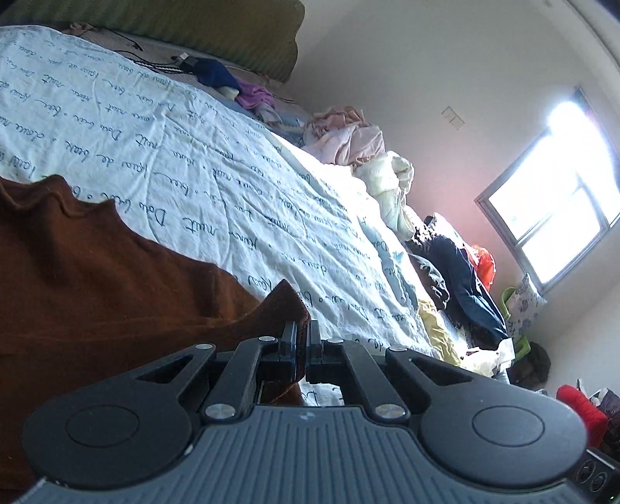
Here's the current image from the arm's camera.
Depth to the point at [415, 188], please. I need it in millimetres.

2031 millimetres

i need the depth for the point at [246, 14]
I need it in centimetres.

103.4 centimetres

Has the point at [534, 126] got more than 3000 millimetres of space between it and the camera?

no

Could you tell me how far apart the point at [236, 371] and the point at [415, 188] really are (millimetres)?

2205 millimetres

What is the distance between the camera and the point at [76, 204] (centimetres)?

20.1 centimetres

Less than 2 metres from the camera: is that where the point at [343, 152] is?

yes

